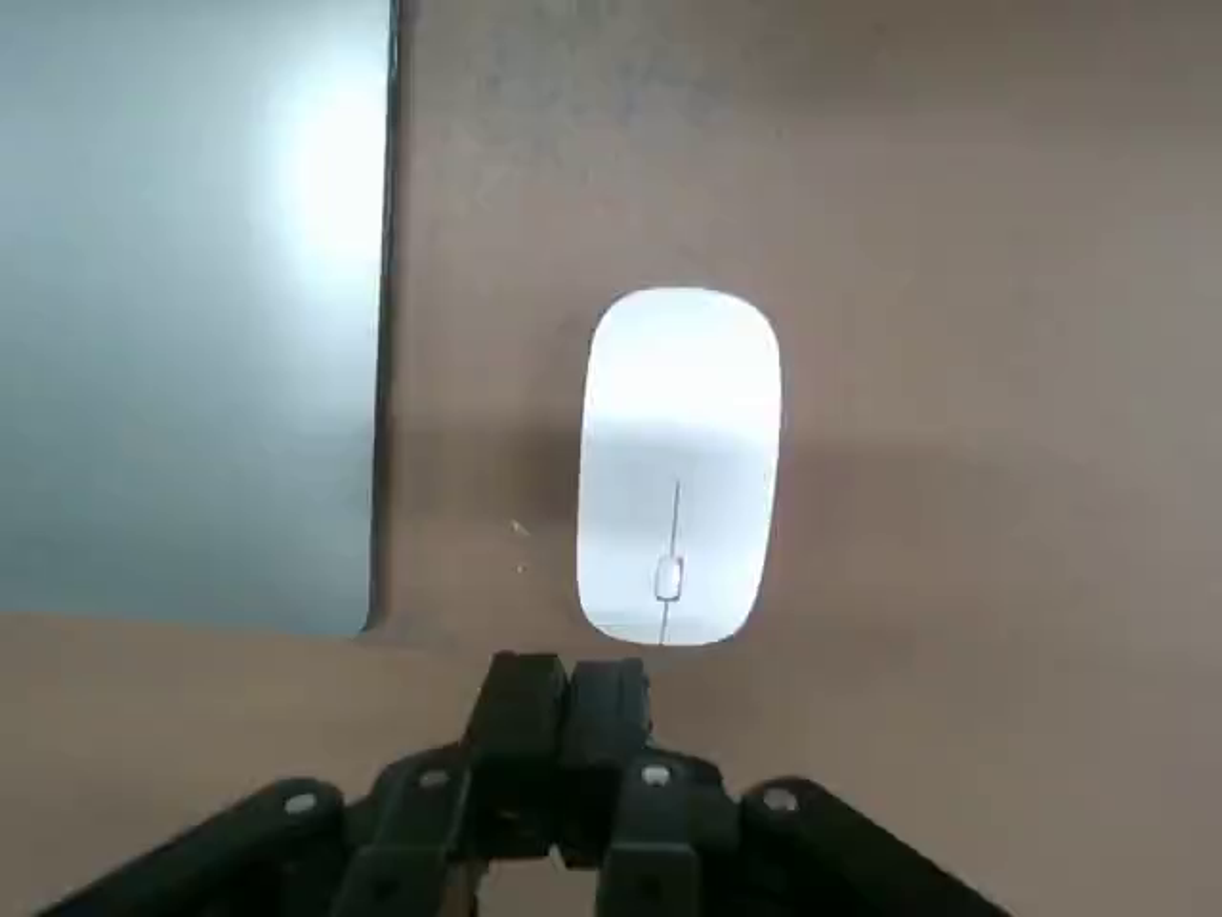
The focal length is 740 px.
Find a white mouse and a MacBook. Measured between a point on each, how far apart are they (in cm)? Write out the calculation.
White mouse: pixel (678, 463), depth ≈ 22.1 cm
MacBook: pixel (191, 306), depth ≈ 21.9 cm
Offset in the image plane ≈ 15.3 cm
Depth offset = 22.1 − 21.9 = 0.2 cm
Total distance = √(offset in the image plane² + depth offset²) = √(15.3² + 0.2²) = 15.3 cm
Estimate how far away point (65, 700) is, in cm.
24.8
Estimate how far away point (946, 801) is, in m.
0.258
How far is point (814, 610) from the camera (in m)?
0.245
